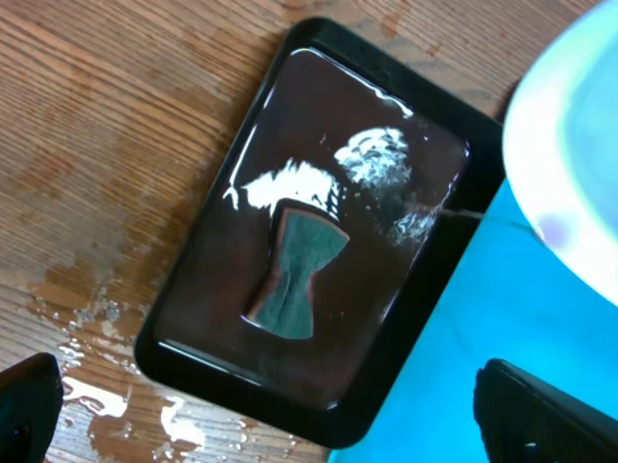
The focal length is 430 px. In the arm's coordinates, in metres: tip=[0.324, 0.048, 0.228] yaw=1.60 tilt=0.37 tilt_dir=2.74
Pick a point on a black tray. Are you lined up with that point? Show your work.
Black tray: at (334, 428)
Spot straight below the gripper: (218, 234)
Error right in the image ≈ 0.091 m
Error up in the image ≈ -0.154 m
Image right, in the arm's axes = (cos(yaw), sin(yaw)) = (cos(1.60), sin(1.60)) = (-0.029, 1.000)
Image up, in the arm's axes = (-sin(yaw), cos(yaw)) = (-1.000, -0.029)
Move = error right · image right + error up · image up = 0.091 · (-0.029, 1.000) + (-0.154) · (-1.000, -0.029) = (0.151, 0.095) m
Goal = tip + move = (0.324, 0.048) + (0.151, 0.095) = (0.475, 0.143) m
Distance to move = √(0.151² + 0.095²) = 0.178 m
Lined up (within 0.02 m)? 0.178 ≥ 0.02, so no
